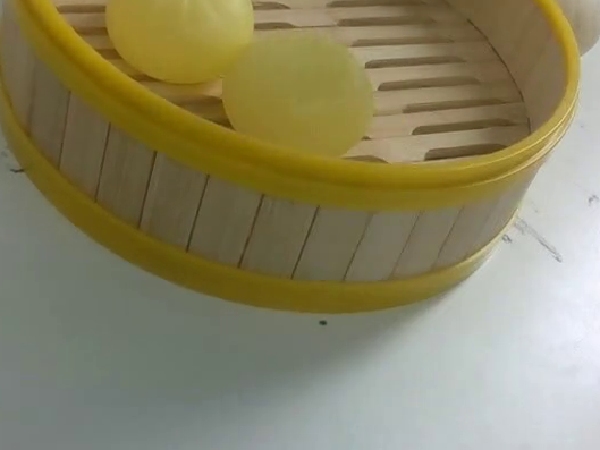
In this picture, how far from the camera is pixel x=20, y=141, in cm? Just the number.
36.6
Compute the norm of the vector from pixel x=6, y=402 to the basket near x=203, y=133. Give it in cm. Just the number.
10.0
I want to know how far the basket near x=203, y=133 is from the camera. Give it in cm. Just the number.
31.2
what is distance of pixel x=211, y=211 to the camera
Give it in cm. Just the number.
33.0
how far pixel x=20, y=143 from pixel x=178, y=270
Give it in cm. Just the number.
7.5
I want to know how far pixel x=265, y=330 is from pixel x=133, y=240. Give it in cm. Just the number.
5.5
does pixel x=20, y=143 sit further than 77 cm away from the lens
no
What is the depth value of pixel x=178, y=270, in cm? Just the number.
34.9
